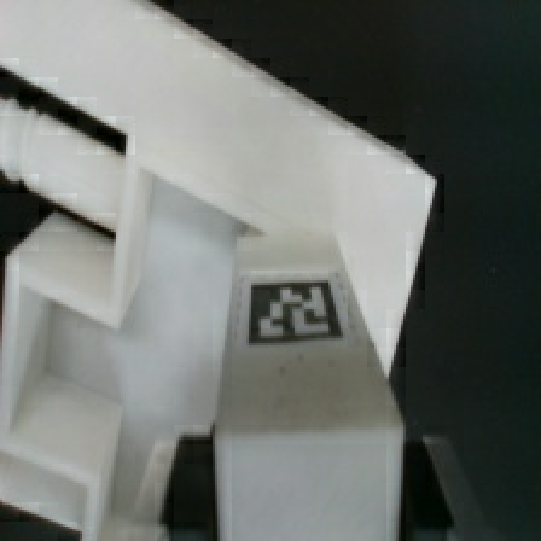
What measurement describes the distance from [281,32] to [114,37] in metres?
0.056

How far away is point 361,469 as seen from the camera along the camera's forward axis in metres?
0.056

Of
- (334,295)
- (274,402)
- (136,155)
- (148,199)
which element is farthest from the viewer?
(148,199)

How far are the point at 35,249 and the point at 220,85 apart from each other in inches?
2.77

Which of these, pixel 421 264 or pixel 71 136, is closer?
pixel 71 136

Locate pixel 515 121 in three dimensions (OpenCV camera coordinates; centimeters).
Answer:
(9.2, -3.1, 14.6)

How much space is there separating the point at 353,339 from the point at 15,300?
110 millimetres

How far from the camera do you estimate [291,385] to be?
2.72 inches

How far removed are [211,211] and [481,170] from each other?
0.343ft

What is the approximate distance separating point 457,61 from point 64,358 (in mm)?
163

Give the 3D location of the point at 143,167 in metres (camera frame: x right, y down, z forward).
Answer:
(-0.039, -0.016, 0.114)

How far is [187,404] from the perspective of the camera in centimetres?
15.8

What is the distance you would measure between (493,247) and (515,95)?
1.33 inches

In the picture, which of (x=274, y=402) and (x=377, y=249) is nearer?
(x=274, y=402)

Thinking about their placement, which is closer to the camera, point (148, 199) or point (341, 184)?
point (341, 184)

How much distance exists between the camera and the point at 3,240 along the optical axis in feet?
0.469

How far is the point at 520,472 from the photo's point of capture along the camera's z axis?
0.574 feet

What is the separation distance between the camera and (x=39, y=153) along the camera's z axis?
0.399ft

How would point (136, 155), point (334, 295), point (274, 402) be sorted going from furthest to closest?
point (136, 155)
point (334, 295)
point (274, 402)

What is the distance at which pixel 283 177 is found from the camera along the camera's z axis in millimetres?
117

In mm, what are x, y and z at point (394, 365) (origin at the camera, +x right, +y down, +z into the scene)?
(51, 24, 162)

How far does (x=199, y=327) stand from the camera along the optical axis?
15.2 centimetres

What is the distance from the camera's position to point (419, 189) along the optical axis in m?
0.120
